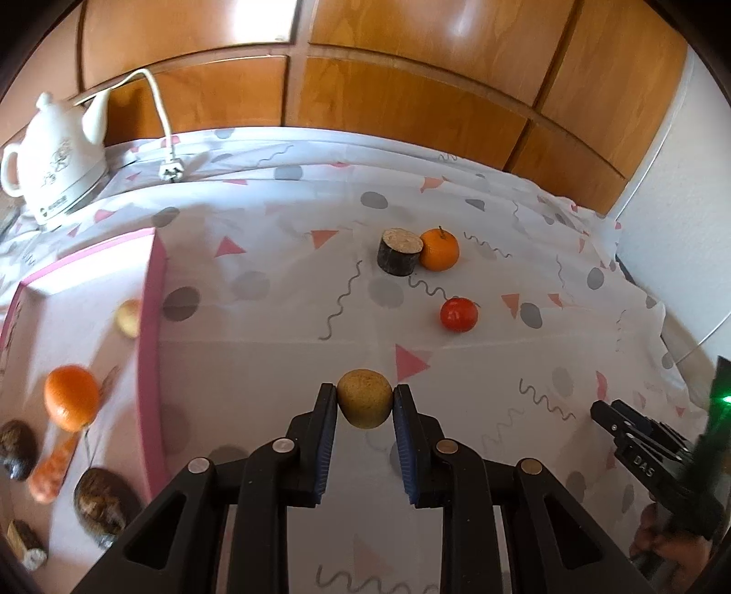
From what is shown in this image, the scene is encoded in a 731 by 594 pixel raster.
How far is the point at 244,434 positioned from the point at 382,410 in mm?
83

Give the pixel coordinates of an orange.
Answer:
(72, 398)

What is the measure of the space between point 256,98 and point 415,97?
8.97 inches

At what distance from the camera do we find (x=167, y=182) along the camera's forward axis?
249 mm

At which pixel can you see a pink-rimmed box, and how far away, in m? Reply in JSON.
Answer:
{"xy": [153, 320], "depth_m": 0.148}

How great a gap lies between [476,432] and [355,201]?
245 mm

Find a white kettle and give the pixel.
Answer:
(55, 165)

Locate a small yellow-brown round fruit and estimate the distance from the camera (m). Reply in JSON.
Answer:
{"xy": [366, 405], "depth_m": 0.104}

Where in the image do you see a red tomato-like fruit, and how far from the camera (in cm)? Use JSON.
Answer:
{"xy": [458, 314], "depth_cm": 19.9}

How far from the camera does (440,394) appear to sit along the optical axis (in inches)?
6.98

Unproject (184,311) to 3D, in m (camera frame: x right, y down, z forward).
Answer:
(-0.124, -0.005, 0.167)

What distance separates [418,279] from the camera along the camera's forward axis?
0.239m

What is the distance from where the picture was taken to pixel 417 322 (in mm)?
210

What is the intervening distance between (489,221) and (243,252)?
28.9cm

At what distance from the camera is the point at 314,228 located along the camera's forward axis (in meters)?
0.246

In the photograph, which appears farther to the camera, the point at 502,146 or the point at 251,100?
the point at 502,146

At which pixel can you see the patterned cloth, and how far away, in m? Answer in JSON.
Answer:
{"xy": [274, 357], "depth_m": 0.167}

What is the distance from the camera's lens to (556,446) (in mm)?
166

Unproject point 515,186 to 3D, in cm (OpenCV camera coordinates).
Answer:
(27.5, -23.9, 41.6)

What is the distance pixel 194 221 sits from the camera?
216 mm

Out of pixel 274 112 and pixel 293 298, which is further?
pixel 274 112

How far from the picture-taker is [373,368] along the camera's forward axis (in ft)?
0.585

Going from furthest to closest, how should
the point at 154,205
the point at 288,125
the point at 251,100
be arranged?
1. the point at 288,125
2. the point at 251,100
3. the point at 154,205
